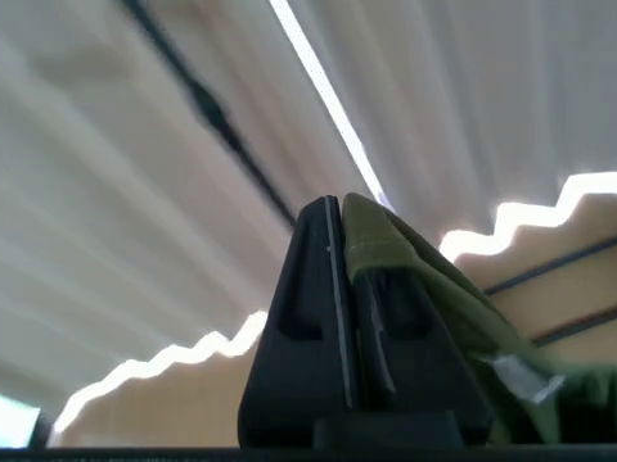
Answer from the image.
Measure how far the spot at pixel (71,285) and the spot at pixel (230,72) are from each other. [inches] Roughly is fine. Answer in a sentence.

The distance of the spot at pixel (71,285) from the spot at pixel (230,72) is about 27 inches.

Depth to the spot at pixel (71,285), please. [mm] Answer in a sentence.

From where the picture was taken, the spot at pixel (71,285) is about 1062 millimetres away.

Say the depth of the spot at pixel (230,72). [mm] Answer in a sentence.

The distance from the camera to the spot at pixel (230,72) is 753 millimetres.

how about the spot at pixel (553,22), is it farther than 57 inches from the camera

no

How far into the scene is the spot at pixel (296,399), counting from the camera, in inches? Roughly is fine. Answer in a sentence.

The distance between the lens and the spot at pixel (296,399) is 3 inches.

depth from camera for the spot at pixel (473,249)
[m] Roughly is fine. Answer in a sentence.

The spot at pixel (473,249) sits 1.12 metres from the camera.

